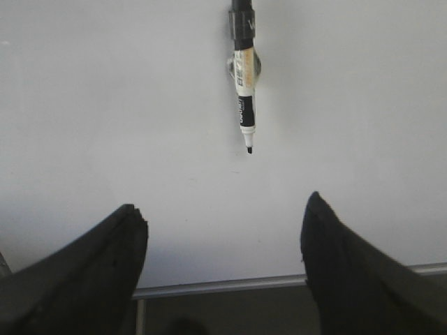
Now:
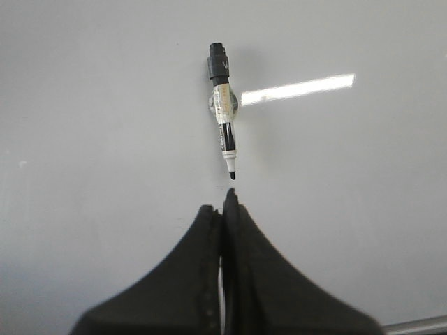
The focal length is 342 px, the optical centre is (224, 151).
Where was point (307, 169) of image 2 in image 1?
[329, 138]
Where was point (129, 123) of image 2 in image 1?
[133, 81]
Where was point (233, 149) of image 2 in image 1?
[252, 124]
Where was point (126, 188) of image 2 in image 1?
[135, 149]
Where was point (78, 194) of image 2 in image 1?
[84, 153]
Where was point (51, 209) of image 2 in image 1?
[57, 165]
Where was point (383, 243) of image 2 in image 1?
[391, 206]
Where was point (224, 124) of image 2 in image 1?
[245, 98]
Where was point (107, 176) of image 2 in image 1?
[113, 136]
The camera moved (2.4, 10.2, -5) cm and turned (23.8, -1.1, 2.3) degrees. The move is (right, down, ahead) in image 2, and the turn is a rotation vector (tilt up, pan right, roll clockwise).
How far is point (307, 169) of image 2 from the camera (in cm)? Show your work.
Same point in image 1: (329, 138)
Lens distortion: small
With the camera's turn undone = (329, 138) rotated by (-23.8, 1.1, -2.3) degrees = (347, 282)
Parallax in y = 282 − 169 = 113 px
Pixels from centre = 282 − 151 = 131 px
Depth = (focal length × move down − pixels from centre × move ahead) / parallax = (342 × 10.2 − 131 × (-5)) / 113 = (3488.4 − (-655)) / 113 = 4143.4 / 113 = 36.7 cm
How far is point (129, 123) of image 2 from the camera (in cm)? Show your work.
Same point in image 1: (133, 81)
Lens distortion: small
With the camera's turn undone = (133, 81) rotated by (-23.8, 1.1, -2.3) degrees = (140, 229)
Parallax in y = 229 − 123 = 106 px
Pixels from centre = 229 − 151 = 78 px
Depth = (focal length × move down − pixels from centre × move ahead) / parallax = (342 × 10.2 − 78 × (-5)) / 106 = (3488.4 − (-390)) / 106 = 3878.4 / 106 = 36.6 cm
